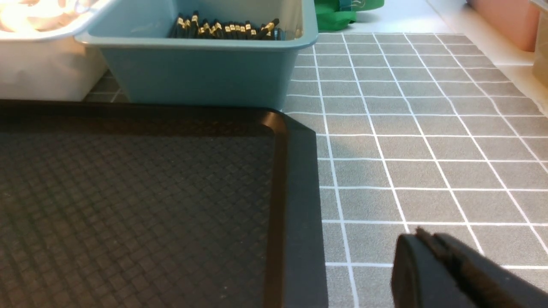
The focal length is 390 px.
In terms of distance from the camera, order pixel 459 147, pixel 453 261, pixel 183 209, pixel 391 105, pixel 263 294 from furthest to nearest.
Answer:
pixel 391 105
pixel 459 147
pixel 183 209
pixel 263 294
pixel 453 261

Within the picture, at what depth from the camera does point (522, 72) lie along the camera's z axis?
1.699 ft

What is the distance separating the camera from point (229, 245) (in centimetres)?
29.2

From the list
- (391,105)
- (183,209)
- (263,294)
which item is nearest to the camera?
(263,294)

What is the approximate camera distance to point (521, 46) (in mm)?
568

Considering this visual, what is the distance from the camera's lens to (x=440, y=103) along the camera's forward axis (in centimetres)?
45.8

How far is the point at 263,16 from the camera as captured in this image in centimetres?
59.8

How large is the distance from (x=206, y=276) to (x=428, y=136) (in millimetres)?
269

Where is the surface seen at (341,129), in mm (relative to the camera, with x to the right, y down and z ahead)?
(64, -34, 416)

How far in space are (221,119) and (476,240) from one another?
26.6cm

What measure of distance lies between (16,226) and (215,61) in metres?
0.22

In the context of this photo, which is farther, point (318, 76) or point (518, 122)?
point (318, 76)

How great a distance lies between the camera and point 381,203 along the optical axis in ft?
1.09

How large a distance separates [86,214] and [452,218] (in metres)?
0.30

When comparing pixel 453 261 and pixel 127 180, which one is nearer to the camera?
pixel 453 261

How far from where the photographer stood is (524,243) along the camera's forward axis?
301 mm

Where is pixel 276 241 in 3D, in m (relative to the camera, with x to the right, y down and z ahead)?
(-0.004, 0.061, 0.290)

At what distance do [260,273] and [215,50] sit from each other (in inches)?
8.24

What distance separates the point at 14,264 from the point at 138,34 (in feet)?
1.00

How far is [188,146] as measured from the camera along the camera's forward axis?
38.7 centimetres

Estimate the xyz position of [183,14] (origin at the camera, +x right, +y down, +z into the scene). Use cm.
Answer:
(-15.3, -22.9, 60.8)

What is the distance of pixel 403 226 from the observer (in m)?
0.31

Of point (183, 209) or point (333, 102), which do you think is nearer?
point (183, 209)
